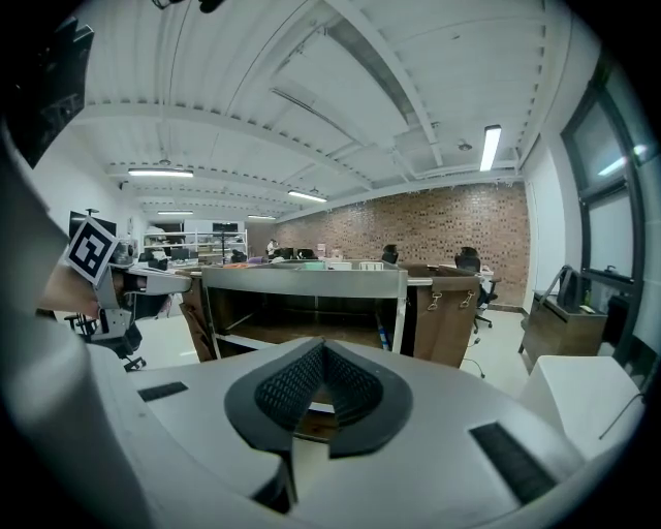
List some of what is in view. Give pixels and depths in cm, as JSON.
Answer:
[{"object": "cart", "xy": [311, 280], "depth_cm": 44.9}]

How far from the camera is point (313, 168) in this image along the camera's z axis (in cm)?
301.8

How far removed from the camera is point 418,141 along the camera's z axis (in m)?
1.901

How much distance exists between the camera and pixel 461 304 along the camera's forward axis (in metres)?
0.396

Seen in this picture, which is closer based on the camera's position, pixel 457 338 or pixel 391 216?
pixel 457 338

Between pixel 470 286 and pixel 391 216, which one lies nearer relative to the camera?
pixel 470 286

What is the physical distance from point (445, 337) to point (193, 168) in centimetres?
419.6

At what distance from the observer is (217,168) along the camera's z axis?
8.422ft

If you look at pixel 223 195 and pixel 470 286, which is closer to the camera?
pixel 470 286

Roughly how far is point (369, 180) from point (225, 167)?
3312 millimetres

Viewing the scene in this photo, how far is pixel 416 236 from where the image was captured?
124.16 inches

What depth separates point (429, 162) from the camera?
7.968ft

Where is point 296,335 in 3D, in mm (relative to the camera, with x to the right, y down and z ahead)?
(-130, 324, 654)

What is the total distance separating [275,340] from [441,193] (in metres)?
3.814

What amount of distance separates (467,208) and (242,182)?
15.763 feet

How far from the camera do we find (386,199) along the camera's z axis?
3.543 metres

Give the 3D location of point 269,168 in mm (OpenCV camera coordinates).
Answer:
(-1208, -1993, 2908)

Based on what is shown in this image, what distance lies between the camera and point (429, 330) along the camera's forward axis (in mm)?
438
